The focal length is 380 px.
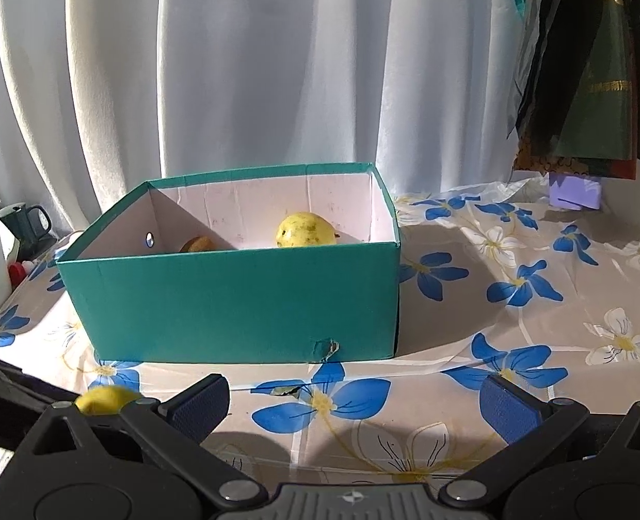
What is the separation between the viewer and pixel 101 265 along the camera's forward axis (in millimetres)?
270

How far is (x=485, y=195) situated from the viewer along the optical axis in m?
0.615

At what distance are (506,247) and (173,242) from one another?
0.440 metres

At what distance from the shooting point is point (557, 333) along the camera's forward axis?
1.026 feet

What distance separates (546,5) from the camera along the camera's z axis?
11.06 inches

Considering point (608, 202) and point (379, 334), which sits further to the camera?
point (608, 202)

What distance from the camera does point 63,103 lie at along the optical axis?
510 mm

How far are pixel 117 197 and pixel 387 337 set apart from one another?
50.1cm

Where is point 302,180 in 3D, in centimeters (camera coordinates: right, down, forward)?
(-2.1, -9.3, 44.9)

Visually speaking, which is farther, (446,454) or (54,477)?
(446,454)

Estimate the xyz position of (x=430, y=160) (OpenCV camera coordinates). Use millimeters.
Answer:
(179, -166, 605)

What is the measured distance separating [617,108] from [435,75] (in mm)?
296

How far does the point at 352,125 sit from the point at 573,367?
46.0 centimetres

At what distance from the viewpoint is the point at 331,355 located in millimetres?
306

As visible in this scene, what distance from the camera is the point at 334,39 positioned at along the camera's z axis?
502 mm

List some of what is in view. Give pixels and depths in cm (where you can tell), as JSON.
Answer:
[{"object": "dark mug", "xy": [28, 232], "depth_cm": 55.5}, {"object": "held fruit", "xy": [103, 398]}, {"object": "small purple box", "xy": [575, 193], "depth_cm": 41.4}]

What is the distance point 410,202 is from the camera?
60.0cm

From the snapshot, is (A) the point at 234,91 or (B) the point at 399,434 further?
(A) the point at 234,91
